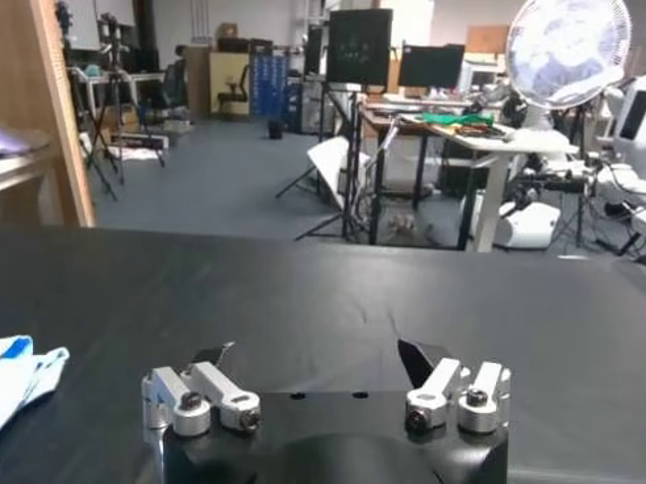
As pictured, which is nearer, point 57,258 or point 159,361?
point 159,361

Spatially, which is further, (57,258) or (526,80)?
(526,80)

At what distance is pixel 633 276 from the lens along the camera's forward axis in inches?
21.33

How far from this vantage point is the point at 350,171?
2.275 metres

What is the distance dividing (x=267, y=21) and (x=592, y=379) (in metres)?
7.351

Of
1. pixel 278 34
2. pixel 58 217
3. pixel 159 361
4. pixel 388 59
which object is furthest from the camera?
pixel 278 34

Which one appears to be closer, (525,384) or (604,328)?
(525,384)

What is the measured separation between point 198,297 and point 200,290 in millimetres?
16

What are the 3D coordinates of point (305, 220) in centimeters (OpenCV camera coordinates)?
(-12.4, -15.0, 304.2)

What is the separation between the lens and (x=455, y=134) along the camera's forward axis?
1.535 meters

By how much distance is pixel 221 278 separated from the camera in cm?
48.6

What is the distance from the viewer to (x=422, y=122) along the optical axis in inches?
70.85

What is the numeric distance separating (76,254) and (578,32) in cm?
143.5

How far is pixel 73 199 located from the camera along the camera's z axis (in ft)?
3.405

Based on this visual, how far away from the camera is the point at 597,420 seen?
32.2cm

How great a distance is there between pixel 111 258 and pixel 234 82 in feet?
23.078

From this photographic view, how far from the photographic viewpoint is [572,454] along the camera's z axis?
0.292 meters

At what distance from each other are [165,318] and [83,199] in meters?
0.809

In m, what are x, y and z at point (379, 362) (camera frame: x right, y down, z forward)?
(0.047, 0.102, 0.367)

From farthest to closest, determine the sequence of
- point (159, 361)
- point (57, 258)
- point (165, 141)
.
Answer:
point (165, 141) > point (57, 258) > point (159, 361)

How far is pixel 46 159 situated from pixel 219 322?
959 mm

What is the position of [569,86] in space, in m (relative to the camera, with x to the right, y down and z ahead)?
(0.719, -0.456, 1.310)

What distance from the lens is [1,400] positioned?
0.888 feet
